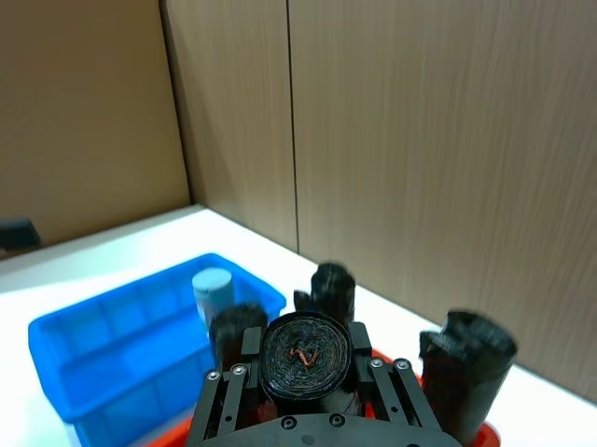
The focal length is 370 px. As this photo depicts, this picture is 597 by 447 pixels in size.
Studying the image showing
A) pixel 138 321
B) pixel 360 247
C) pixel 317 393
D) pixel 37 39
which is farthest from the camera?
pixel 37 39

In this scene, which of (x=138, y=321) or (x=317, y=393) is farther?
(x=138, y=321)

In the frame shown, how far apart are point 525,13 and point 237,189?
0.57 m

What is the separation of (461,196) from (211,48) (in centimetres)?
53.8

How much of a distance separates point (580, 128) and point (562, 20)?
0.295 feet

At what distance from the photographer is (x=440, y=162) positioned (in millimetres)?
417

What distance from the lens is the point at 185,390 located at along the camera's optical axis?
1.213ft

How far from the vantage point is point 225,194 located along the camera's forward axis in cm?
81.6

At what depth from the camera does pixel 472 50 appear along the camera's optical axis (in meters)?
0.36

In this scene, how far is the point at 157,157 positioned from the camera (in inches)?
33.67

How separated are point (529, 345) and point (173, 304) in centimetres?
44.5

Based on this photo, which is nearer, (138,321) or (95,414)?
(95,414)

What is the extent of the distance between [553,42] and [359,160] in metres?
0.25

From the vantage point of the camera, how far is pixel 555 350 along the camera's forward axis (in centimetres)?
38.5

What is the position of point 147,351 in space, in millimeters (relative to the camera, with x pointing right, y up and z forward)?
(-186, -160, 456)

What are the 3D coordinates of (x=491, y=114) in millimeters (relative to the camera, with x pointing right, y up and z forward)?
(192, 109, 361)

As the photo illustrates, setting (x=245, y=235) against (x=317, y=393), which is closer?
(x=317, y=393)

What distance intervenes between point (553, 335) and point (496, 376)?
0.21m

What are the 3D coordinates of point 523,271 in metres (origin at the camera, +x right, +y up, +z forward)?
(0.239, -0.050, 0.384)

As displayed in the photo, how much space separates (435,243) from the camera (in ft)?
1.49

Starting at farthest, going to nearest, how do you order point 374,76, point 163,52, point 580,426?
point 163,52 → point 374,76 → point 580,426

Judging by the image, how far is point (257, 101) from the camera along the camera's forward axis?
2.076ft

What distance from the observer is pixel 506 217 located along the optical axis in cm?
38.1
